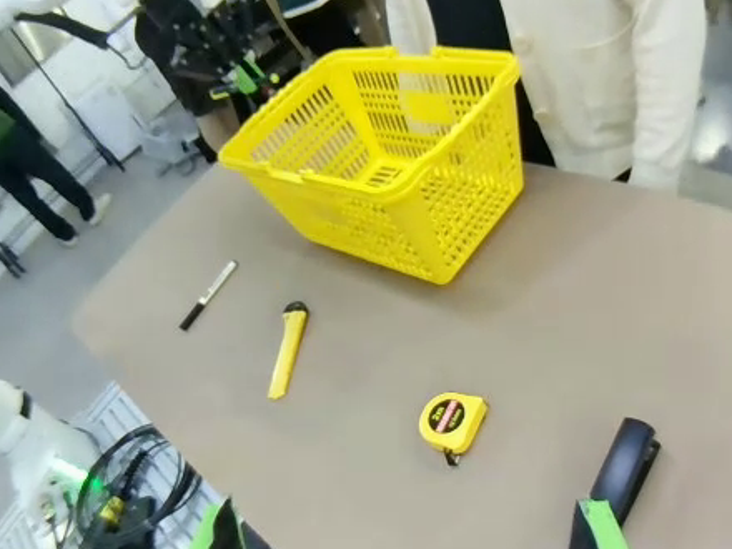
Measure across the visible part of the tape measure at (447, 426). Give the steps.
Physical span ~ 5.8 cm
Edge pixels: (437, 450), (462, 395)
Span in pixels = sqrt((462 - 437)**2 + (450 - 395)**2) = 60 px
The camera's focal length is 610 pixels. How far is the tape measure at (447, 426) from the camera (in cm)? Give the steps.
Depth = focal length * physical span / span in pixels = 610 * 5.8 / 60 = 59.0 cm
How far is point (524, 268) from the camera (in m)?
0.705
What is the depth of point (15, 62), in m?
3.188
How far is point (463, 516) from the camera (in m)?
0.564
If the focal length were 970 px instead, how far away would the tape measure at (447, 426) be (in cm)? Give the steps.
Depth = focal length * physical span / span in pixels = 970 * 5.8 / 60 = 93.8 cm
